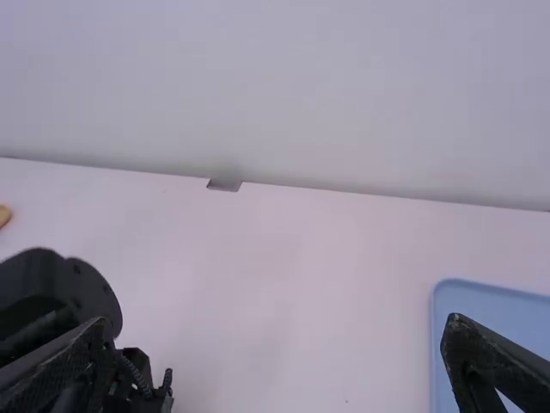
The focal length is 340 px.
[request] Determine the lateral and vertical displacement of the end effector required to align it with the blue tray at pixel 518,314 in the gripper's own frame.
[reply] The gripper should go 29.8 centimeters to the right and 22.3 centimeters down.
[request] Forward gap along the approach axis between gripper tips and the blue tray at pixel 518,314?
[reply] 24.6 centimeters more.
